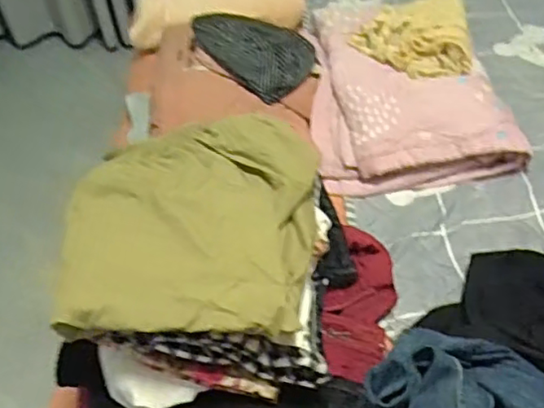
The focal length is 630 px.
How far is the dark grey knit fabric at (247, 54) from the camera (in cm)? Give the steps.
Edge pixels: (197, 17), (295, 90)
True size ≈ 22.1 cm
Size in the image = √((295 - 197)² + (90 - 17)²) = 122 px
Depth = focal length · true size / size in the image = 630 · 22.1 / 122 = 114.1 cm
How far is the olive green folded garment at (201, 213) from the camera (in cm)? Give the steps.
Edge pixels: (64, 226), (318, 226)
True size ≈ 29.1 cm
Size in the image = 318 - 64 = 254 px
Depth = focal length · true size / size in the image = 630 · 29.1 / 254 = 72.2 cm
